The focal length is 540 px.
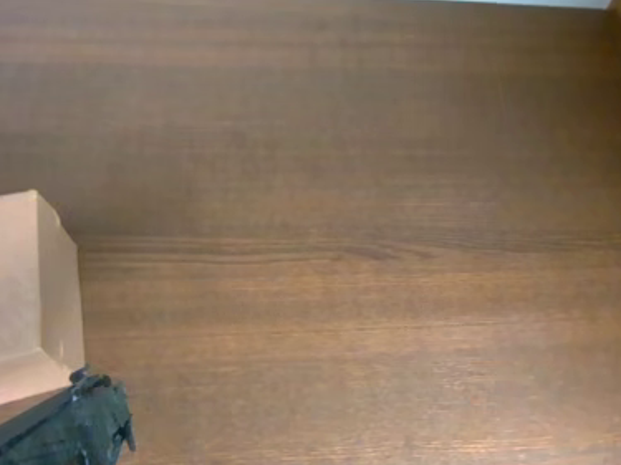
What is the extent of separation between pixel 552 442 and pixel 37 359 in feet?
1.367

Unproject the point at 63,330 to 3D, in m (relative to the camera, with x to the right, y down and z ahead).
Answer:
(-0.188, 0.075, 0.448)

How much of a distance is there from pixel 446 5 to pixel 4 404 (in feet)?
2.318

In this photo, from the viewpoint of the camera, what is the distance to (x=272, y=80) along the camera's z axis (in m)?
0.666

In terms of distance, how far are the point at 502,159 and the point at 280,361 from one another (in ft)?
1.143

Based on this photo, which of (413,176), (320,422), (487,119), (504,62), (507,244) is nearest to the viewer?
(320,422)

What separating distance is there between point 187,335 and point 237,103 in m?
0.282

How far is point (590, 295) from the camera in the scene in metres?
0.533

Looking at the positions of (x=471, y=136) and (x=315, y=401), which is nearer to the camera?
(x=315, y=401)

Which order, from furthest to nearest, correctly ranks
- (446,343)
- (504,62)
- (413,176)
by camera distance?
(504,62) > (413,176) > (446,343)

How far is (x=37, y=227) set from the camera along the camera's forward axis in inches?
17.05

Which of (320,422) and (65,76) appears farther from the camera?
(65,76)

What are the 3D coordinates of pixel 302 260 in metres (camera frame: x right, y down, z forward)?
(-0.006, 0.028, 0.546)

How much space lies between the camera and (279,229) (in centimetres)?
56.2

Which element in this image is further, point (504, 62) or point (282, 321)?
point (504, 62)

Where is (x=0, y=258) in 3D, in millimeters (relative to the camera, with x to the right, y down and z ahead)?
(-217, 18, 414)

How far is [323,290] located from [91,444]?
44.1 cm

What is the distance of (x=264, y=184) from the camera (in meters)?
0.589

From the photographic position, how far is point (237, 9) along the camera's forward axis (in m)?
0.730

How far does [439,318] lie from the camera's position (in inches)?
20.34

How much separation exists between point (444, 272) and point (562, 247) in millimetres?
141

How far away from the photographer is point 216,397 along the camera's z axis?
479mm

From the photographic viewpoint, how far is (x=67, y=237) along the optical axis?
51.7cm
